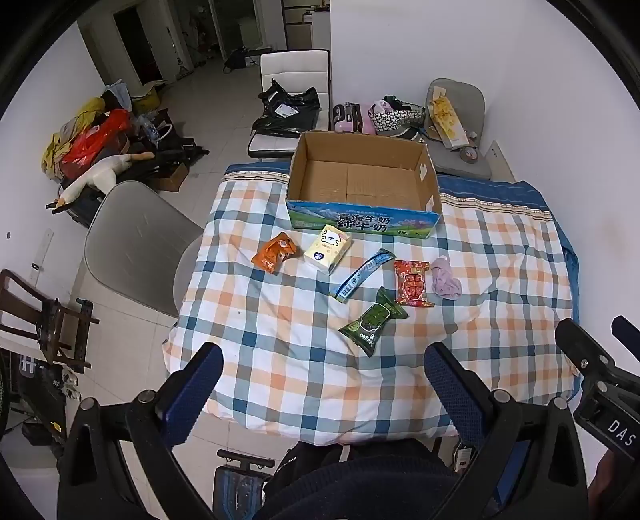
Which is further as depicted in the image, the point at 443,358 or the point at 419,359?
the point at 419,359

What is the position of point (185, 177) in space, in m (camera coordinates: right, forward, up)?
(-1.050, 1.576, 0.731)

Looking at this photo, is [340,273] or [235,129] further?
[235,129]

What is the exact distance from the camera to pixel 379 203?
57.6 centimetres

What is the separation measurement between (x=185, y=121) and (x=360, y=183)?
2443 mm

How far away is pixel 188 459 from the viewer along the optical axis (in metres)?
0.873

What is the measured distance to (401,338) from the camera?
17.70 inches

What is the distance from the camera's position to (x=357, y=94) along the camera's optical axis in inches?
43.73

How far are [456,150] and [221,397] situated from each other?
56.96 inches

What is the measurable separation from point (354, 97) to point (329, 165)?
883 mm

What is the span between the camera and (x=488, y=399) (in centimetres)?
6.3

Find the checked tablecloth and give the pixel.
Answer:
(304, 360)

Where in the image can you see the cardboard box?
(362, 222)

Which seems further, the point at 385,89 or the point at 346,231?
the point at 385,89

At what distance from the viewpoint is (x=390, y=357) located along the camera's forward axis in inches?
17.06

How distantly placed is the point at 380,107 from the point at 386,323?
3.614ft

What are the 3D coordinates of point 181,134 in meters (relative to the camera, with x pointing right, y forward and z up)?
(-1.372, 1.829, 1.345)

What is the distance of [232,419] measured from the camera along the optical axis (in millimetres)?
398

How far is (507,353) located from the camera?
431 millimetres
